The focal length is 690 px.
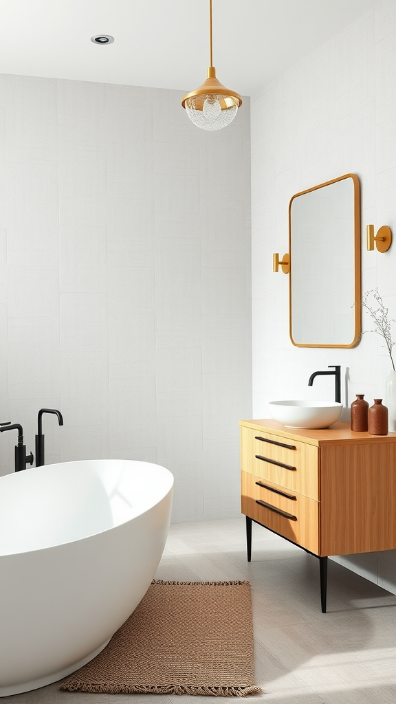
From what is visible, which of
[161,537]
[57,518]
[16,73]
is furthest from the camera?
[16,73]

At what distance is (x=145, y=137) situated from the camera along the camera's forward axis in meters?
4.57

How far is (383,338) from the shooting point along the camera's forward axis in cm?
337

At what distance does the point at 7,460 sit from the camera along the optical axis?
429 cm

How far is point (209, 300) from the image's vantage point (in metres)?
4.75

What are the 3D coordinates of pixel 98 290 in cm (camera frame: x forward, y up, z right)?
(448, 40, -65)

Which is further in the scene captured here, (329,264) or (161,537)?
(329,264)

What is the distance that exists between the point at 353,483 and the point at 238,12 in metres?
2.40

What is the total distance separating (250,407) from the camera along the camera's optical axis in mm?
4875

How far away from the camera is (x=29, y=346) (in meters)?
4.34

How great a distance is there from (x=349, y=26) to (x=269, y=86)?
967 mm

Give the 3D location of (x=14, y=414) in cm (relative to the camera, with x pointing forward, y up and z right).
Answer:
(432, -39, -115)

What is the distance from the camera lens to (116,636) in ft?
9.14

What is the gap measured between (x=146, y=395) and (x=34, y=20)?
2313 mm

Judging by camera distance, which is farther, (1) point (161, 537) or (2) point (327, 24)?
(2) point (327, 24)

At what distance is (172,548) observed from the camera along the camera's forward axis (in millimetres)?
4078

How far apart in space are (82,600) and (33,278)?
255 centimetres

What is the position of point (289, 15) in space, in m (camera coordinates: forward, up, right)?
(3.55, 1.73, 0.47)

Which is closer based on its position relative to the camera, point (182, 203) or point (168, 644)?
point (168, 644)

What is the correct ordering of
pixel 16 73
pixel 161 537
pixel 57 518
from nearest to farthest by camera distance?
pixel 161 537
pixel 57 518
pixel 16 73

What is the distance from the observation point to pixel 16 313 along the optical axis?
4312mm

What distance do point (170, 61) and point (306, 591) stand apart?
122 inches

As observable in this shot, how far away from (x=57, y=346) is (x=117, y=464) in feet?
3.86
